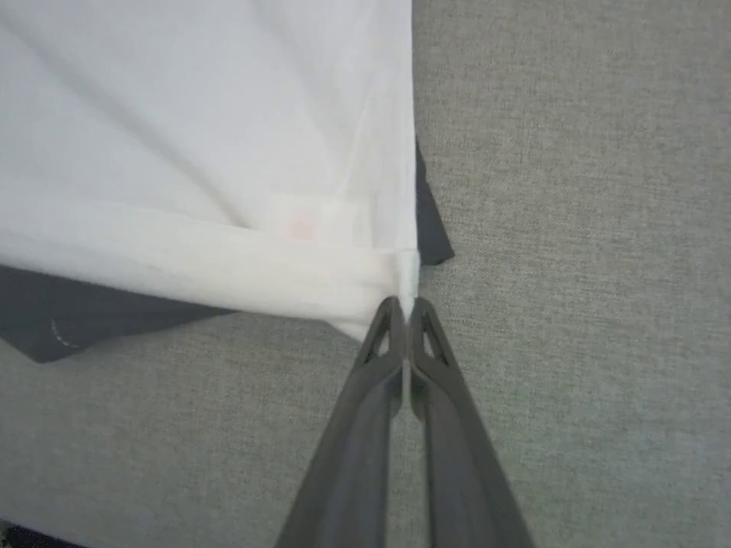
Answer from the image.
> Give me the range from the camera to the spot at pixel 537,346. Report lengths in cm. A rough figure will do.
It's roughly 13 centimetres from the lens.
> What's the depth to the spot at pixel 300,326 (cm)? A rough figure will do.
15 centimetres, roughly.
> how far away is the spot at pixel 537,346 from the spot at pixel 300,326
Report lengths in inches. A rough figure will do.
approx 3 inches
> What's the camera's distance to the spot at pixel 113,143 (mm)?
It's 167 millimetres away.
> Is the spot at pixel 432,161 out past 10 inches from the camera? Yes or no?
No
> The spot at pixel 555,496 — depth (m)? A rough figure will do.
Estimated at 0.12 metres.
